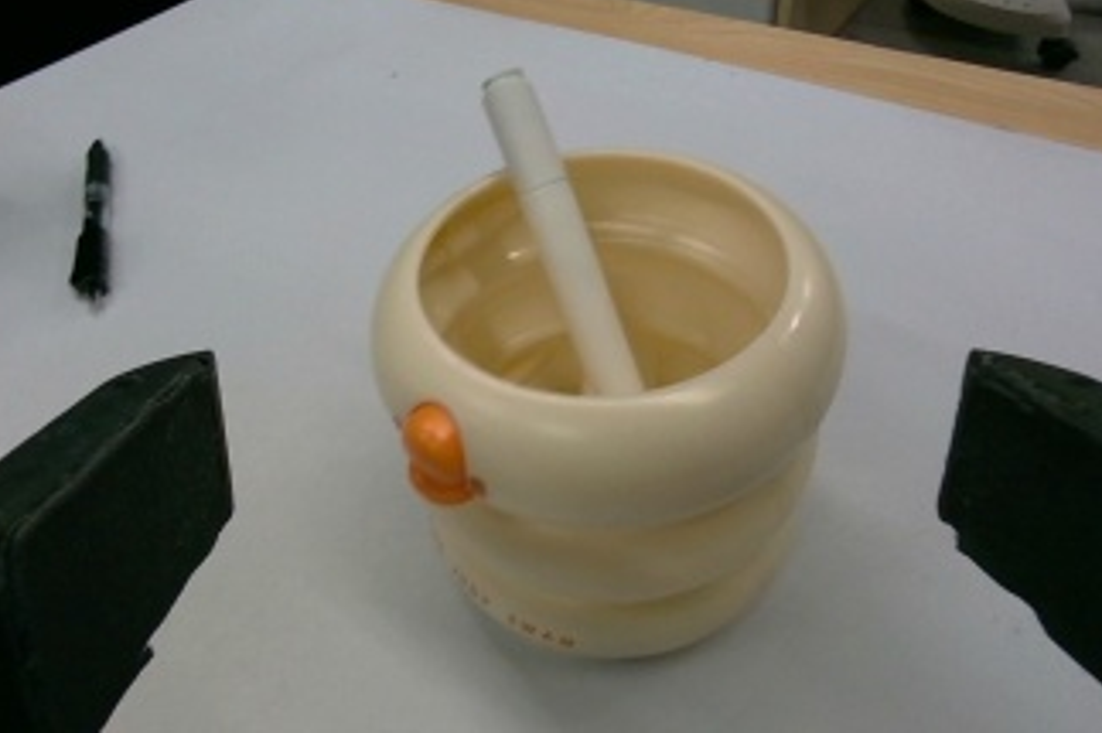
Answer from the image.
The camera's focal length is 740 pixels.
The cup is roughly 10.1 centimeters across.
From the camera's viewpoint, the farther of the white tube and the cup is the white tube.
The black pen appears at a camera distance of 33.2 centimeters.
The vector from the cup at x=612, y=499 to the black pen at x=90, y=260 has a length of 29.4 centimeters.
